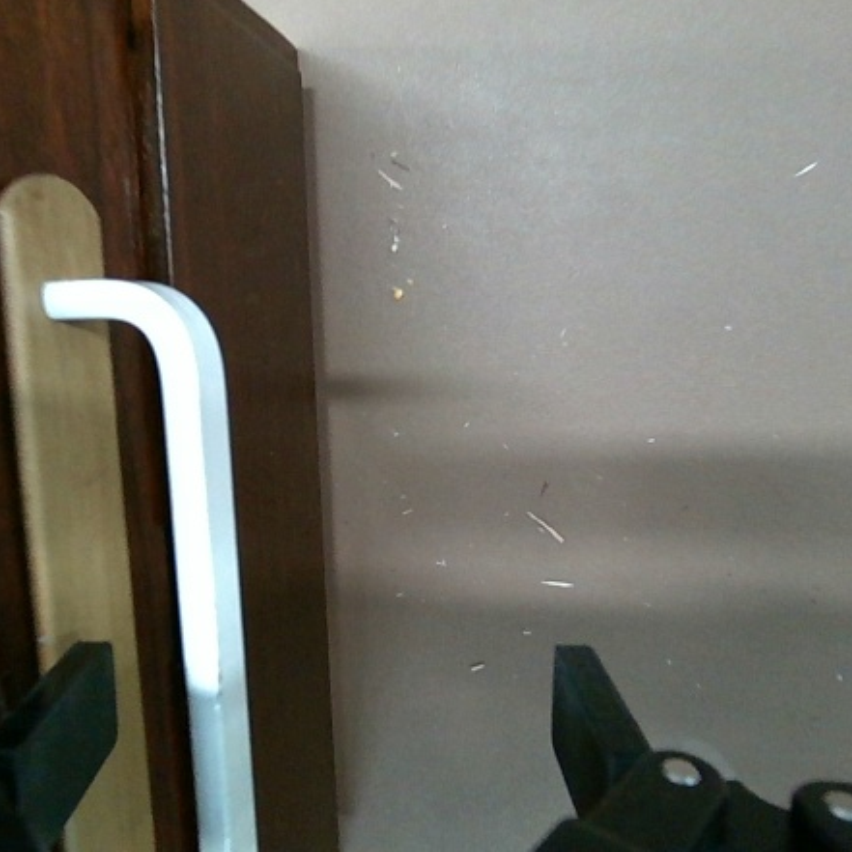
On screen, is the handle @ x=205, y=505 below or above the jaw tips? above
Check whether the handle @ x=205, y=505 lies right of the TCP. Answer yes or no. no
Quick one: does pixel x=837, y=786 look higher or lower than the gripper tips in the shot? lower
